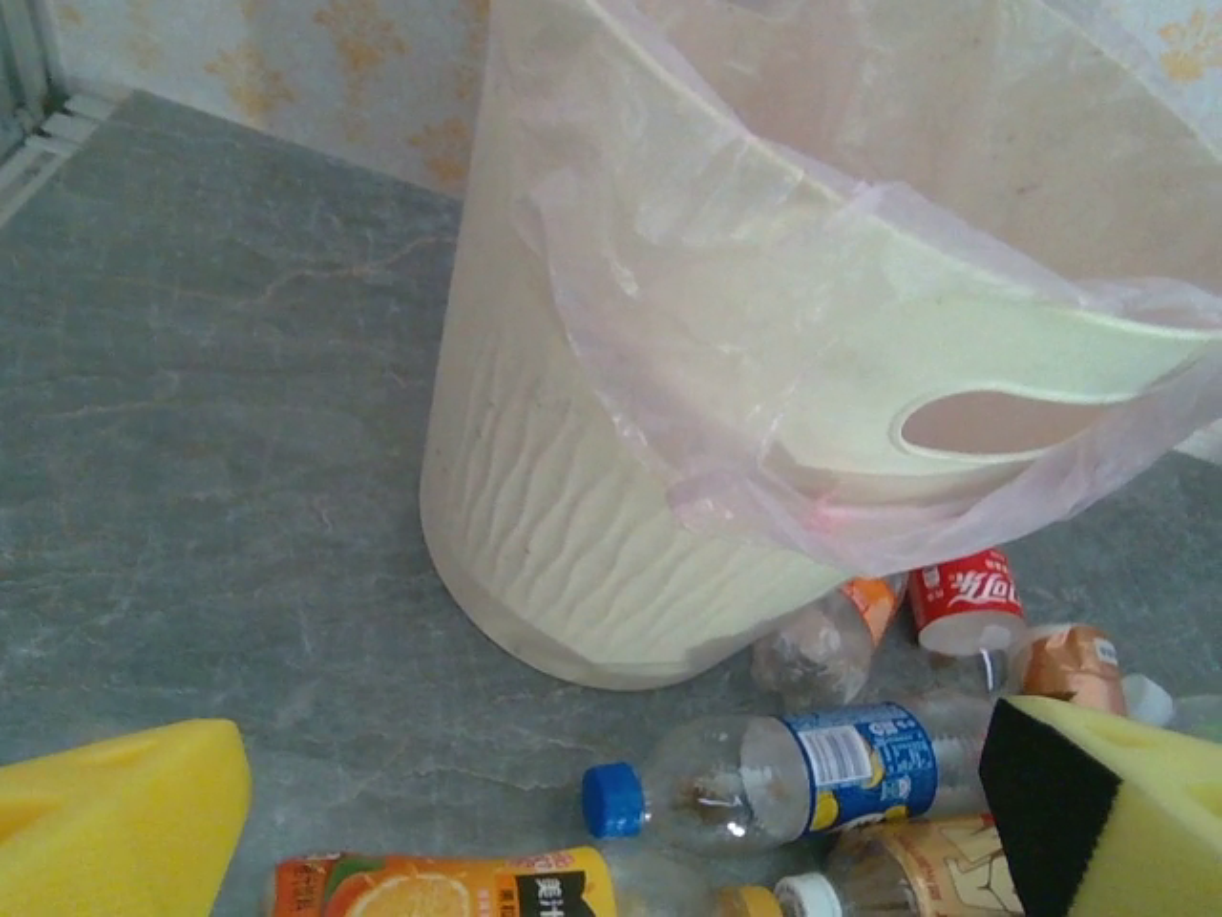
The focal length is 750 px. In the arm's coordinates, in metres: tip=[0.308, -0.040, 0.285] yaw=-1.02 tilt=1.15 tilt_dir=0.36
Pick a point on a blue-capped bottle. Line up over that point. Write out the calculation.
Blue-capped bottle: at (764, 774)
Spot straight below the gripper: below the image
Offset right in the image ≈ 0.162 m
Offset up in the image ≈ 0.067 m
Image right, in the arm's axes = (cos(yaw), sin(yaw)) = (cos(-1.02), sin(-1.02)) = (0.523, -0.852)
Image up, in the arm's axes = (-sin(yaw), cos(yaw)) = (0.852, 0.523)
Move = offset right · image right + offset up · image up = 0.162 · (0.523, -0.852) + 0.067 · (0.852, 0.523) = (0.142, -0.103) m
Target = tip + move = (0.308, -0.040) + (0.142, -0.103) = (0.450, -0.143) m
Length of the move = √(0.142² + (-0.103)²) = 0.175 m
Lined up already (within 0.02 m)? 0.175 ≥ 0.02, so no
